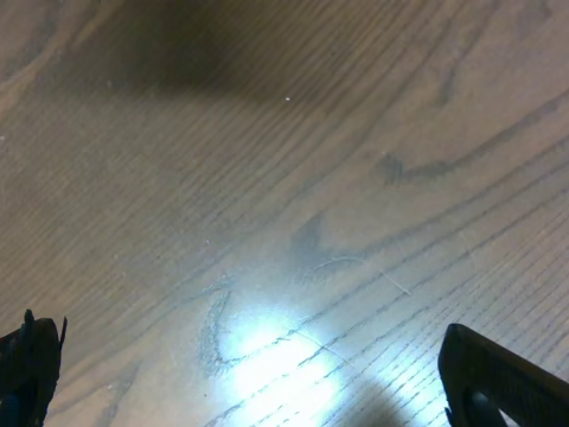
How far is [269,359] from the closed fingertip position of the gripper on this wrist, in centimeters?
17.5

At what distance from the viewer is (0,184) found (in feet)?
0.78

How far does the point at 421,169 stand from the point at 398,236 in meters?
0.04

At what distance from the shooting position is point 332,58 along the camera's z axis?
9.40 inches

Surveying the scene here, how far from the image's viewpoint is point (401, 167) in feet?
0.81

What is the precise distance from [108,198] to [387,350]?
20.8 cm

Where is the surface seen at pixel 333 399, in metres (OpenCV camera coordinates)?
(0.033, 0.125, 0.263)

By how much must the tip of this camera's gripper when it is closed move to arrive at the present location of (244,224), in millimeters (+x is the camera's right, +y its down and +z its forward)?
(-17, -27, 153)

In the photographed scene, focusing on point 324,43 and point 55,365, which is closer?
point 55,365

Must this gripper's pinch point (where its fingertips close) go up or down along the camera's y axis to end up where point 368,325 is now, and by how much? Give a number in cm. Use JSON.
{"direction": "down", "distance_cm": 3.9}

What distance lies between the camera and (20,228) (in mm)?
240

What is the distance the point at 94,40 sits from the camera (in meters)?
0.23

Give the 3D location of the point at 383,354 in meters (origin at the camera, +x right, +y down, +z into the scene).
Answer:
(0.065, 0.093, 0.261)

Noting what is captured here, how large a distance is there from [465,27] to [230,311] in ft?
0.75

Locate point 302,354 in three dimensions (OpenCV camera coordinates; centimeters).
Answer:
(1.2, 9.4, 25.8)

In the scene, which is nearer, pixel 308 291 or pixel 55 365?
pixel 55 365

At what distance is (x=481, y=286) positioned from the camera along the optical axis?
0.850ft

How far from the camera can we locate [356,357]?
0.26 metres

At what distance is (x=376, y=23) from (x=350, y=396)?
0.24 meters

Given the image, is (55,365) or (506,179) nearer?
(55,365)

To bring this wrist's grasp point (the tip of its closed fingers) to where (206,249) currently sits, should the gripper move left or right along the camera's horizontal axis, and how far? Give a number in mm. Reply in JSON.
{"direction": "left", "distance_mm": 42}

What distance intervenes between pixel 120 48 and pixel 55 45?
4.2cm

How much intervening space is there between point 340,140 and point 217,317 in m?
0.14

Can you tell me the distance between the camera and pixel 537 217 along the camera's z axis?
25.6cm

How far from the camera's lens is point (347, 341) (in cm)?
25.9
